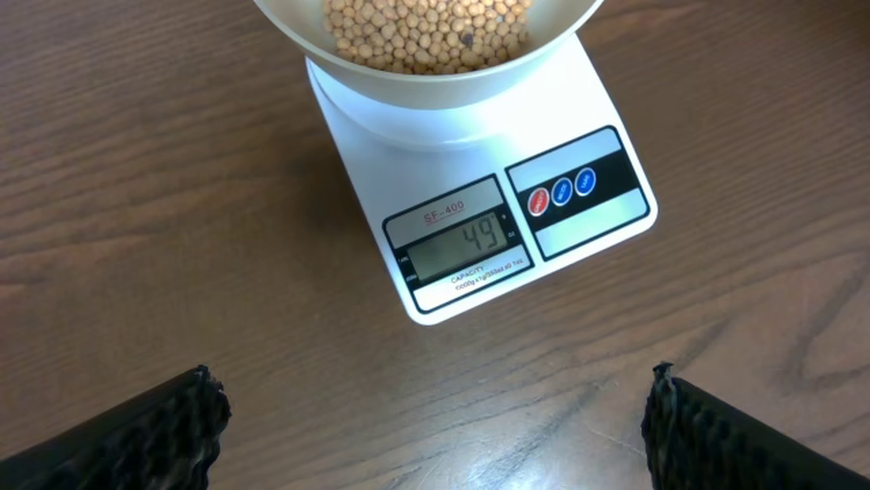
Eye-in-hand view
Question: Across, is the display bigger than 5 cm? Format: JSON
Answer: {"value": false}

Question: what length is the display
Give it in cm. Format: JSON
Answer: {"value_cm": 5.1}

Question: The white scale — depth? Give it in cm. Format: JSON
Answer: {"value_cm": 24.3}

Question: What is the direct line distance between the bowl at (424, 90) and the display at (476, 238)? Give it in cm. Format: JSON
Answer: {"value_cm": 9.3}

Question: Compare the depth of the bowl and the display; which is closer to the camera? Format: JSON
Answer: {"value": "bowl"}

